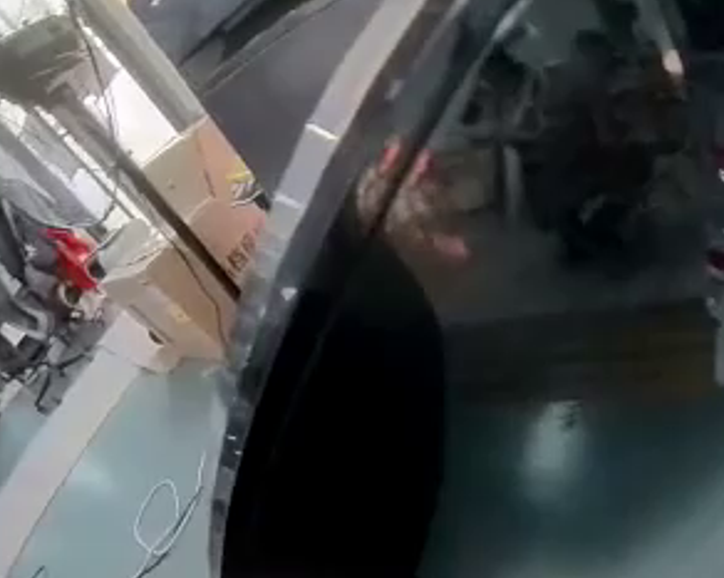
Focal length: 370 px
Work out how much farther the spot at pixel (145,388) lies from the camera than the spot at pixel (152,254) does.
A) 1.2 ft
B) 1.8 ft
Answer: A)
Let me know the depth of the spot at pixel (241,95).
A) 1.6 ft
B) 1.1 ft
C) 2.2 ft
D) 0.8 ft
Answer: B)
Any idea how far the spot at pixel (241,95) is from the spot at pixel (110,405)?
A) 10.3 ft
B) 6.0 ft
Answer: B)
